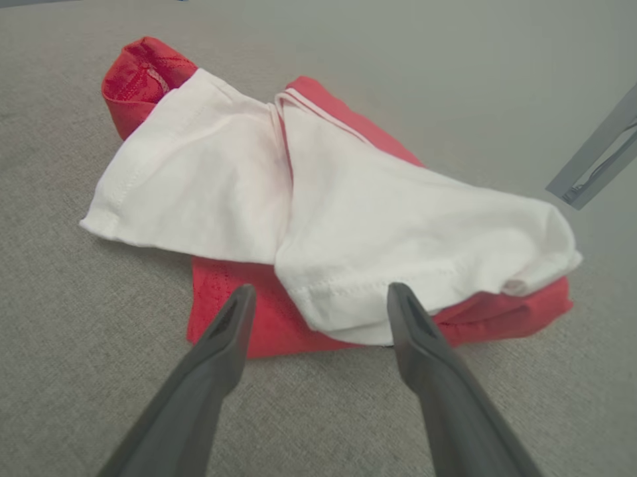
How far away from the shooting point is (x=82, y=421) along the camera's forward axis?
0.13m

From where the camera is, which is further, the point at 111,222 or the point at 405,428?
the point at 111,222

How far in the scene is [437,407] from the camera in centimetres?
6.8

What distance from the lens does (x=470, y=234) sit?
0.397 feet

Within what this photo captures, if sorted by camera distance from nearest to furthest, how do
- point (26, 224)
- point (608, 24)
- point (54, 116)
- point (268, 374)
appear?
point (268, 374) → point (26, 224) → point (54, 116) → point (608, 24)

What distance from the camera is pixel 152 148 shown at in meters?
0.18

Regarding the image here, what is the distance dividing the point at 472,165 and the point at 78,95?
34.9 cm

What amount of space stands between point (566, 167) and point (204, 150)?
2.016 ft

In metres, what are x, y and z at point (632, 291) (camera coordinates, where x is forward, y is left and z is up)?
(0.238, -0.236, -0.040)

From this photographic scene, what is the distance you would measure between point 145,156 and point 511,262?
0.18 m

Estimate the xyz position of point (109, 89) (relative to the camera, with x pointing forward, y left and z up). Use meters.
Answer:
(0.182, 0.113, 0.081)

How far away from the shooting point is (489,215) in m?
0.12

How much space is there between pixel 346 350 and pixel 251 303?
0.248 ft

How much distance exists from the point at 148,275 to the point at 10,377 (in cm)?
7.1

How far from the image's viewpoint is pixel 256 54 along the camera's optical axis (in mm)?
411

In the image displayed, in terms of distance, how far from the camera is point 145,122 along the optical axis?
7.08 inches

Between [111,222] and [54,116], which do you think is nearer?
[111,222]

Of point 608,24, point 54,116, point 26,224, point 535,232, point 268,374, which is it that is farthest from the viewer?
point 608,24

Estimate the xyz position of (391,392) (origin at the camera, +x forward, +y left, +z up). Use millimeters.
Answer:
(147, -34, -72)

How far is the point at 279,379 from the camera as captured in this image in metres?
0.14

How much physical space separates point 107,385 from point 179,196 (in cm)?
9.3

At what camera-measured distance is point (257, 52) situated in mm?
420

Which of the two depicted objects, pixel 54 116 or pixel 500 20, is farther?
pixel 500 20
